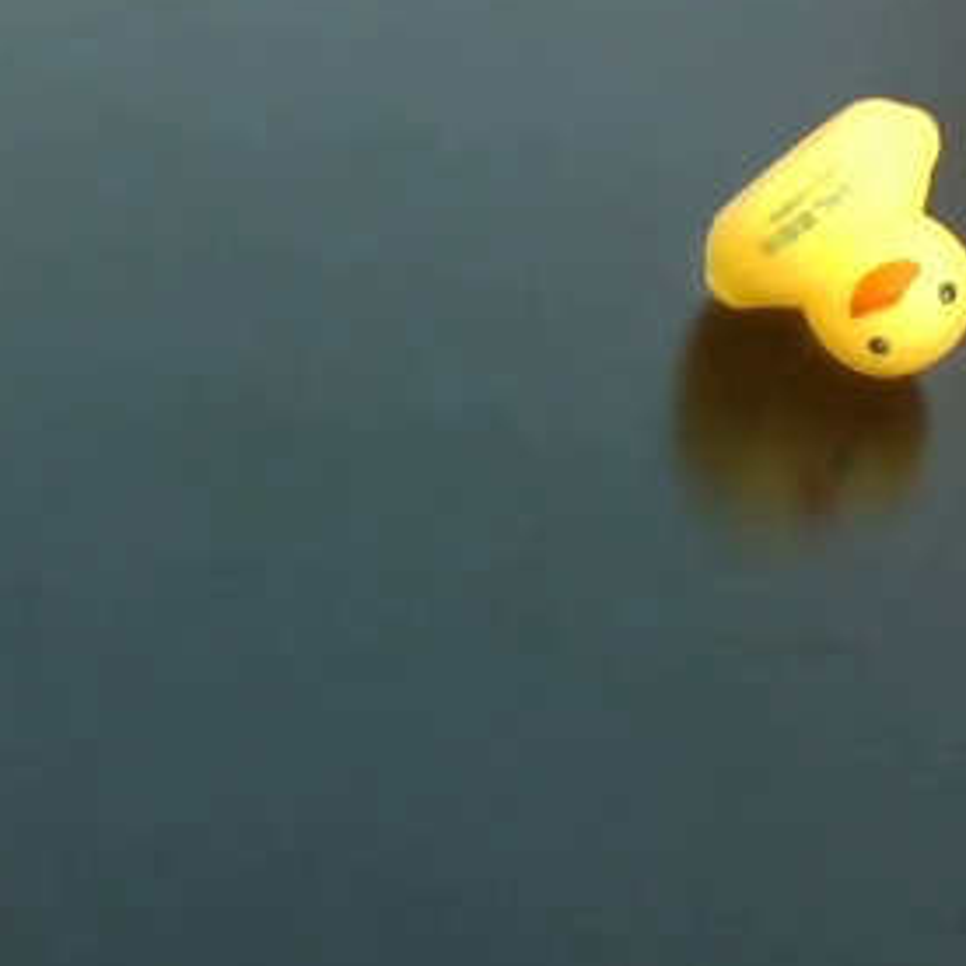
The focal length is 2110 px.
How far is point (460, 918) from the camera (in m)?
0.289
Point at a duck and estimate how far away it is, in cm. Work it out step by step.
Pixel: (831, 236)
Edges: (812, 333), (923, 111)
Apparent size = sqrt((923 - 812)^2 + (333 - 111)^2) = 248 px
Actual size ≈ 4.4 cm
Depth = focal length * actual size / apparent size = 2110 * 4.4 / 248 = 37.4 cm
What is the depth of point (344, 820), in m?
0.301
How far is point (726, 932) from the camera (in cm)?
29.2
